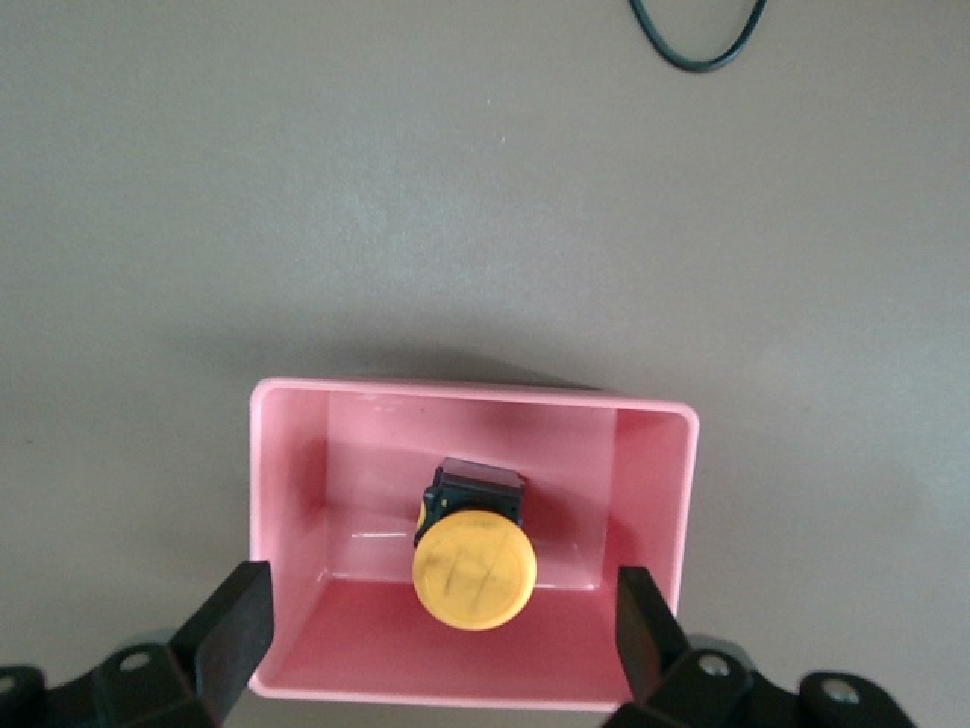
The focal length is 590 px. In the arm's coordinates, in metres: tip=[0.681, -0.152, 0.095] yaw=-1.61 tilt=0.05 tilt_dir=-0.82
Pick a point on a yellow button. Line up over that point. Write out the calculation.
Yellow button: at (475, 571)
Where the gripper would land: (451, 556)
Error right in the picture ≈ 0.007 m
Error up in the picture ≈ -0.005 m
Picture right, in the arm's axes = (cos(yaw), sin(yaw)) = (cos(-1.61), sin(-1.61)) = (-0.039, -0.999)
Picture up, in the arm's axes = (-sin(yaw), cos(yaw)) = (0.999, -0.039)
Move = error right * picture right + error up * picture up = 0.007 * (-0.039, -0.999) + (-0.005) * (0.999, -0.039) = (-0.005, -0.007) m
Goal = tip + move = (0.681, -0.152) + (-0.005, -0.007) = (0.676, -0.159) m
Distance to move = sqrt((-0.005)^2 + (-0.007)^2) = 0.009 m
Lined up before moving (within 0.02 m)? 0.009 < 0.02, so yes
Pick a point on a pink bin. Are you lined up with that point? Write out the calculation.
Pink bin: at (660, 469)
Where the gripper would land: (451, 556)
Error right in the picture ≈ 0.075 m
Error up in the picture ≈ 0.018 m
Picture right, in the arm's axes = (cos(yaw), sin(yaw)) = (cos(-1.61), sin(-1.61)) = (-0.039, -0.999)
Picture up, in the arm's axes = (-sin(yaw), cos(yaw)) = (0.999, -0.039)
Move = error right * picture right + error up * picture up = 0.075 * (-0.039, -0.999) + 0.018 * (0.999, -0.039) = (0.015, -0.076) m
Goal = tip + move = (0.681, -0.152) + (0.015, -0.076) = (0.696, -0.228) m
Distance to move = sqrt(0.015^2 + (-0.076)^2) = 0.077 m
Lined up (within 0.02 m)? 0.077 >= 0.02, so no
